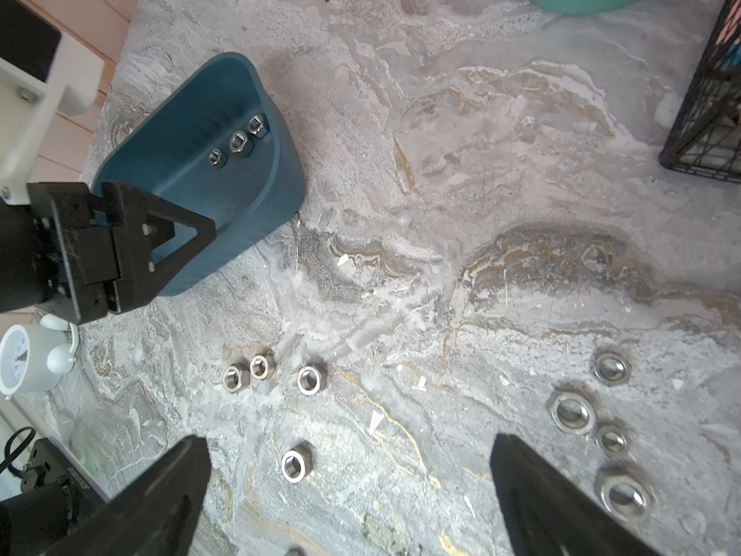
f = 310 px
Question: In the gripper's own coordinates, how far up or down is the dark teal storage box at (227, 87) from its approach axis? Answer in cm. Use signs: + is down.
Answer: -10.6

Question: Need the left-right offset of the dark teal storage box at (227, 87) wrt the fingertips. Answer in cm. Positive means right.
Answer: -13.5

